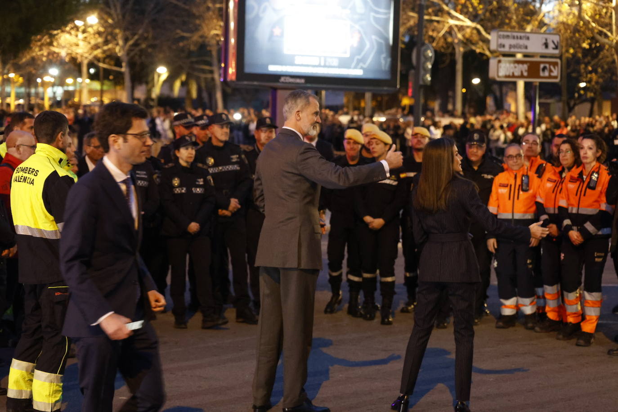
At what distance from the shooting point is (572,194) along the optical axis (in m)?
8.66

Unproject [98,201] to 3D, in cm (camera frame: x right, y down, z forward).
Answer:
(-104, -2, 426)

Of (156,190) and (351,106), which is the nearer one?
(156,190)

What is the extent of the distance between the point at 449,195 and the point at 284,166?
3.95 feet

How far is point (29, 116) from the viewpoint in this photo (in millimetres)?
8672

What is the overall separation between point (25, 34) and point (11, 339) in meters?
17.3

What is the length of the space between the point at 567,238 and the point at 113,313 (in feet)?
18.7

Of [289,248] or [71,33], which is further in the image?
[71,33]

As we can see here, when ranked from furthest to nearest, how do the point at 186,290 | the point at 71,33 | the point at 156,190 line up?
the point at 71,33 → the point at 186,290 → the point at 156,190

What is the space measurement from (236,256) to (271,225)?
370cm

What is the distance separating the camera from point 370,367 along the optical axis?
25.0 ft

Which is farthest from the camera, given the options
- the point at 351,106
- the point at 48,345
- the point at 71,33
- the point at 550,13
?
the point at 351,106

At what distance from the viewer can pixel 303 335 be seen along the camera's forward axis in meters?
6.10

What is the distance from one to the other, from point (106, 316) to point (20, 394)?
2387mm

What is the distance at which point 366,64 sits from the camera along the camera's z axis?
14.0 meters

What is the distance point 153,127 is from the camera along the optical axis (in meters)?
32.7

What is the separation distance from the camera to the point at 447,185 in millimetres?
6152

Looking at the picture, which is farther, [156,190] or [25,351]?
[156,190]

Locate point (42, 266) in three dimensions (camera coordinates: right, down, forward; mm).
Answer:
(-1799, 408, 5840)

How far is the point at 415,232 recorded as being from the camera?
648 centimetres

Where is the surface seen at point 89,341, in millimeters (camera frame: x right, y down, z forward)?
(-1086, 671, 4277)

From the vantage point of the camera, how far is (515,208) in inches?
362

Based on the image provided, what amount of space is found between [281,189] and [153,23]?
51653 mm
